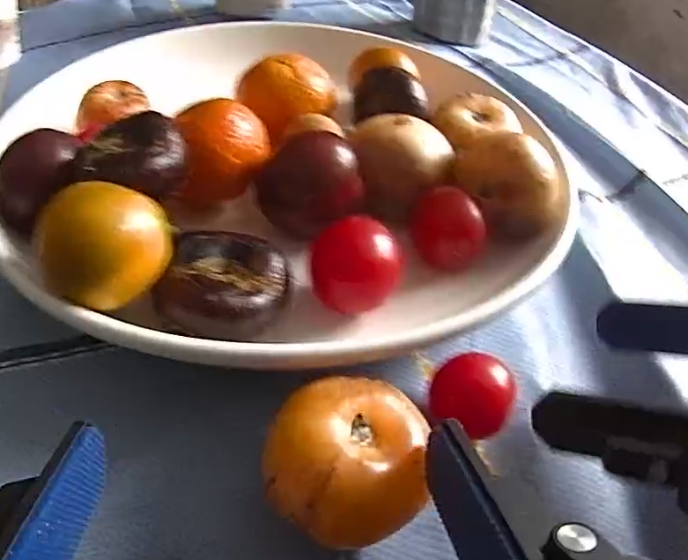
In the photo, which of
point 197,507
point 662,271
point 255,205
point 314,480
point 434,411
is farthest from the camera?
point 662,271

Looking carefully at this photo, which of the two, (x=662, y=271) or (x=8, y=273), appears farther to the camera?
(x=662, y=271)

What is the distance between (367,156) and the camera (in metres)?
0.206

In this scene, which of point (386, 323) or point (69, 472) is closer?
point (69, 472)

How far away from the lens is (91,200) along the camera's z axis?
13.5 cm

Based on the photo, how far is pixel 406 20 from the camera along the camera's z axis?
17.71 inches

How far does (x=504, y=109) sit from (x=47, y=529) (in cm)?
24.3

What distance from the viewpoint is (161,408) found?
157mm

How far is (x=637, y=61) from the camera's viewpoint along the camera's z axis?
1.330 metres

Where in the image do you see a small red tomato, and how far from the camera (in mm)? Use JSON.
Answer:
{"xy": [472, 392], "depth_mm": 154}

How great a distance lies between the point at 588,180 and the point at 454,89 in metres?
0.091

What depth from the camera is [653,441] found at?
10.5 centimetres

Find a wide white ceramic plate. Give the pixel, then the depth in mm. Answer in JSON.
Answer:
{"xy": [538, 277], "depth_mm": 165}

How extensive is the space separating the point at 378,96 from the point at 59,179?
146 mm

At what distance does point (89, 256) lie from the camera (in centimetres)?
13.2

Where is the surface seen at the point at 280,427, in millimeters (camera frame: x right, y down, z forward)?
(-14, 34, 123)

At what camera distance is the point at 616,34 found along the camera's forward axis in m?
1.351

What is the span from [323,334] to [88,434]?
8.5cm

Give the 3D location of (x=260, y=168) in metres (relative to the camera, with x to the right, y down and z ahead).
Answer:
(-0.031, -0.043, 0.201)
